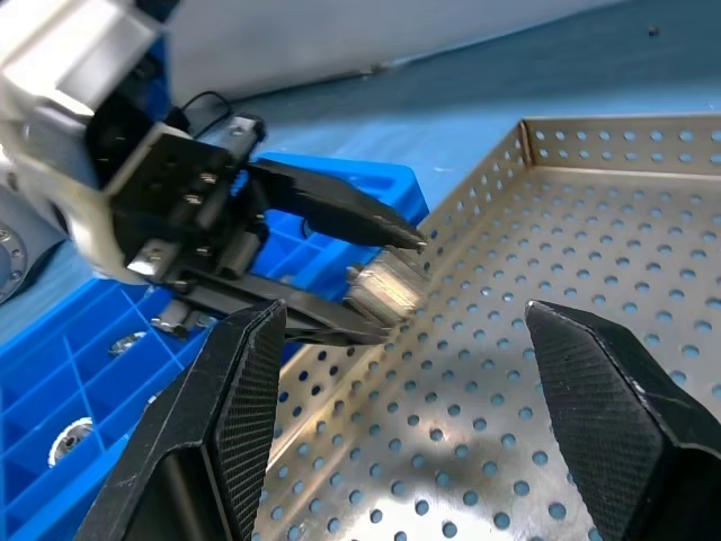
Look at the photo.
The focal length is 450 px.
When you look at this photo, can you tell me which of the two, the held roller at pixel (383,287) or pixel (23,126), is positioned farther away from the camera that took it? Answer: Between the held roller at pixel (383,287) and pixel (23,126), the more distant from the lens is the held roller at pixel (383,287).
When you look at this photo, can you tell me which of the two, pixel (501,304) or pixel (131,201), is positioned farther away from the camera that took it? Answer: Between pixel (501,304) and pixel (131,201), the more distant from the lens is pixel (501,304).
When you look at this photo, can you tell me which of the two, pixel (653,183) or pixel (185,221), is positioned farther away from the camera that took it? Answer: Between pixel (653,183) and pixel (185,221), the more distant from the lens is pixel (653,183).
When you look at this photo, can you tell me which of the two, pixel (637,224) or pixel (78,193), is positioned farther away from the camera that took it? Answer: Between pixel (637,224) and pixel (78,193), the more distant from the lens is pixel (637,224).
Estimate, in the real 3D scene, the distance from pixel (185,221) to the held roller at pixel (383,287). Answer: The real-world distance between pixel (185,221) and the held roller at pixel (383,287) is approximately 75 millimetres.
